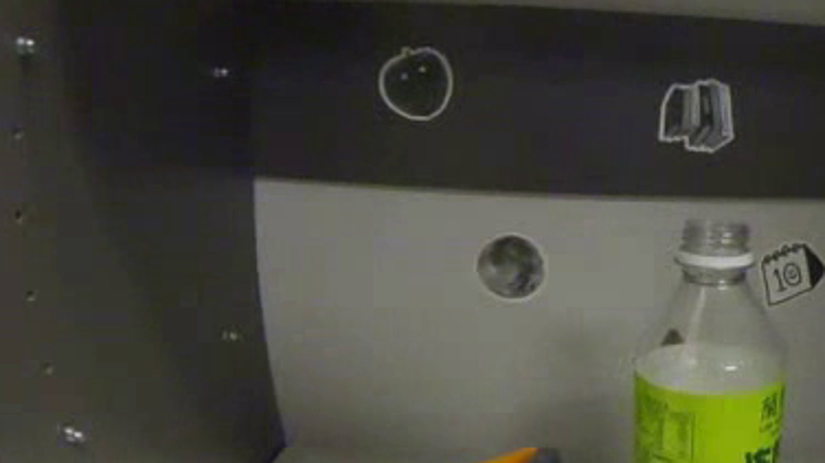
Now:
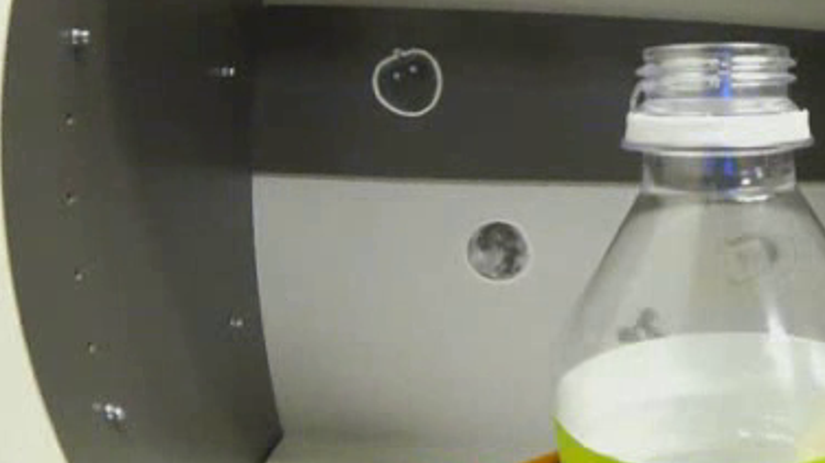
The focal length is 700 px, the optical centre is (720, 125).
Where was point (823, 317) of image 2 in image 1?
[746, 335]
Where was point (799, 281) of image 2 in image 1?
[736, 320]
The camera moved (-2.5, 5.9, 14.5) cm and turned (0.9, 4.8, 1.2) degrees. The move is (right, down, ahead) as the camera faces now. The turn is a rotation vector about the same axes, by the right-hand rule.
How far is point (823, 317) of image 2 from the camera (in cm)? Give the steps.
In image 1: (746, 335)
Lens distortion: too large to triangulate
Depth by eye: about 10.6 cm
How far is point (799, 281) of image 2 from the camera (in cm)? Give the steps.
In image 1: (736, 320)
Lens distortion: too large to triangulate
Depth by eye: about 10.6 cm
